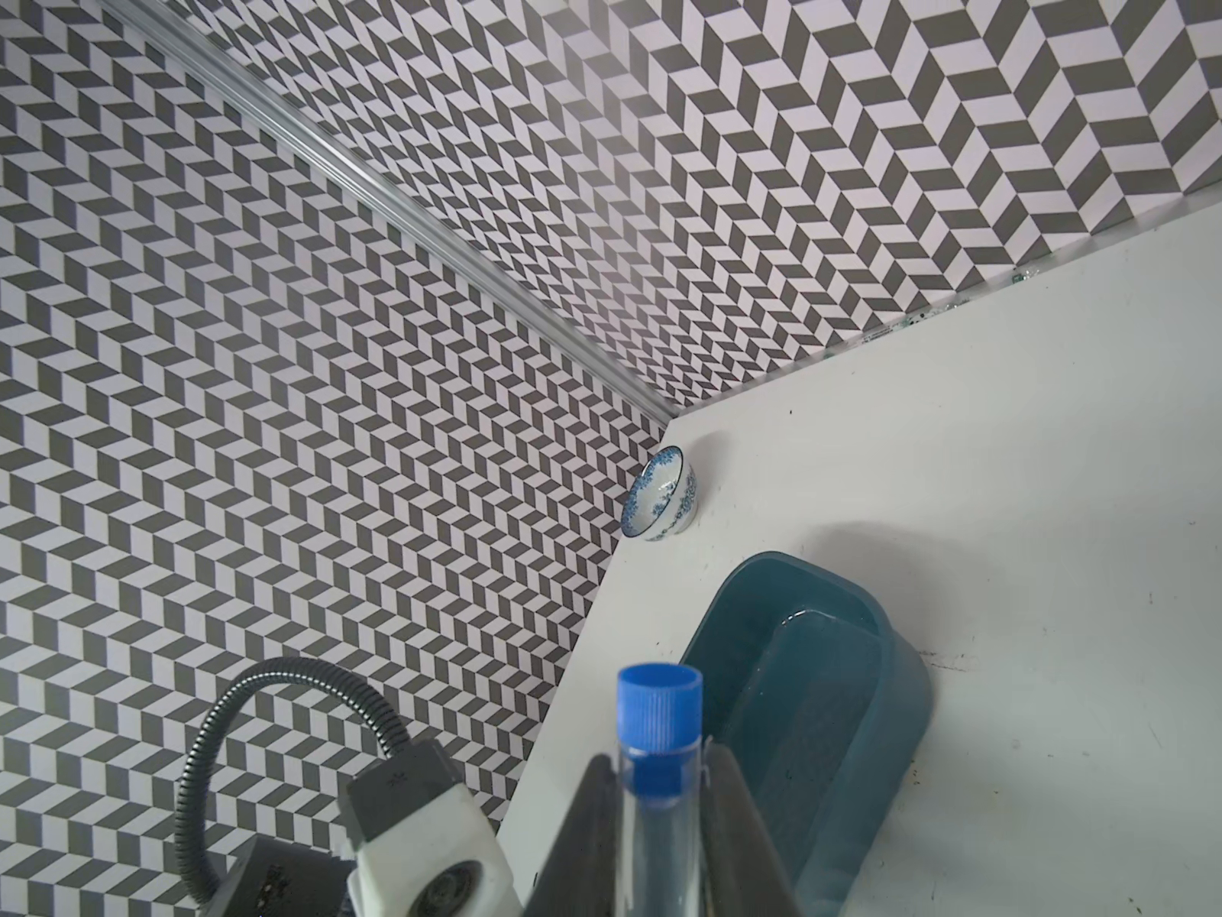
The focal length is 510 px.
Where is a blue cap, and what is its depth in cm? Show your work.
Position in the image: (660, 689)
Endpoints: (617, 708), (701, 708)
Apparent size = 701 − 617 = 84 px
True size ≈ 1.4 cm
Distance = focal length × true size / apparent size = 510 × 1.4 / 84 = 8.5 cm
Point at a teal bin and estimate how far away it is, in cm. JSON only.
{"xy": [818, 692], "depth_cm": 35.7}
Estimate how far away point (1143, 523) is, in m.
0.253
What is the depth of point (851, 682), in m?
0.339
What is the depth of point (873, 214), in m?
0.439
